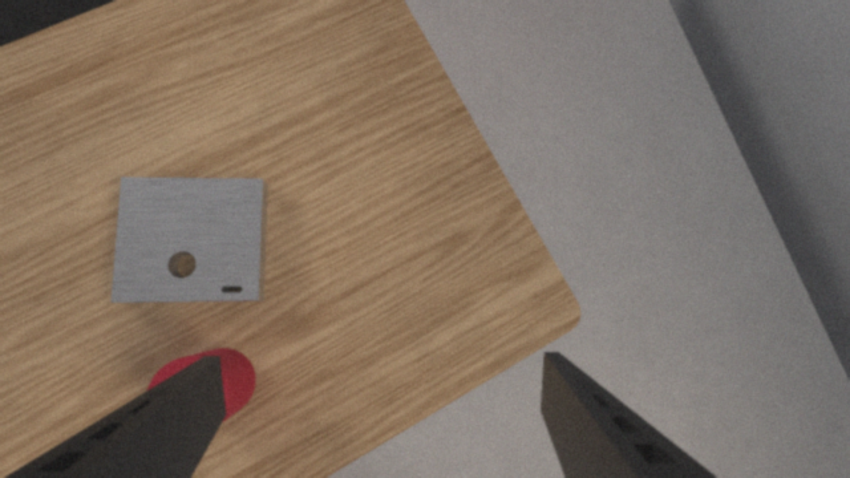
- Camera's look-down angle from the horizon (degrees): 80°
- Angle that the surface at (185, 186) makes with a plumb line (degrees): 90°
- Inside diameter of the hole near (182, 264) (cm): 1.9 cm
